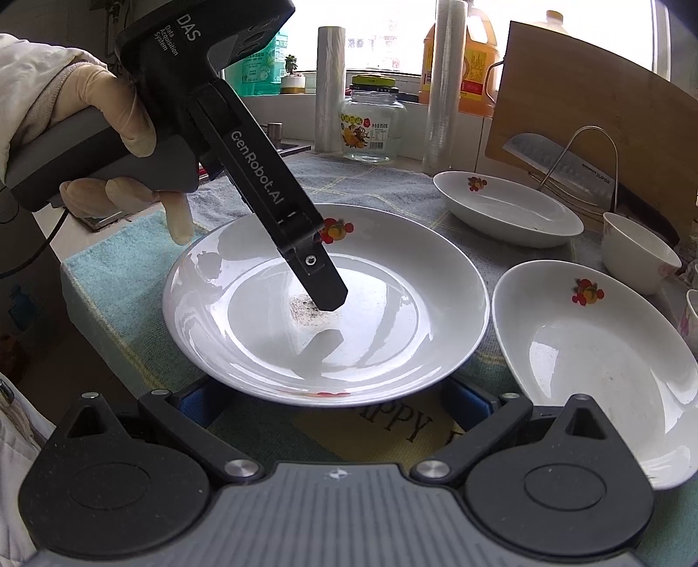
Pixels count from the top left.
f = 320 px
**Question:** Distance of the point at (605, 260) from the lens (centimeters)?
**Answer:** approx. 26.1 cm

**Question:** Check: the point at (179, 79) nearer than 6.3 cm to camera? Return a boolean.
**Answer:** false

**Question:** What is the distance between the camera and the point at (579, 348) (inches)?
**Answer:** approx. 6.8 in

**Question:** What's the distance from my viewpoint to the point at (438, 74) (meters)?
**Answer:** approx. 0.389 m

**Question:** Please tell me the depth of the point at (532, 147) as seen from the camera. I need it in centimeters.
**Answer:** approx. 36.1 cm

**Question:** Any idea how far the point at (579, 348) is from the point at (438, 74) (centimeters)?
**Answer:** approx. 43.1 cm

